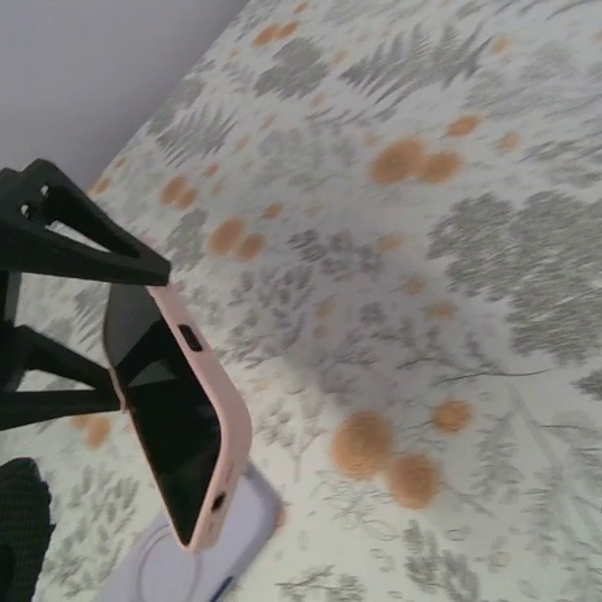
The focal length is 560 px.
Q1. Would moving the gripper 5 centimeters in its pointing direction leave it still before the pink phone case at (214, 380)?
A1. Yep.

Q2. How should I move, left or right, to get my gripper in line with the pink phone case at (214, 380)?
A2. Left.

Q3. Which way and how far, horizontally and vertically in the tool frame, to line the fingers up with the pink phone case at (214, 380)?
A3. Left: 4.4 centimeters and down: 4.9 centimeters.

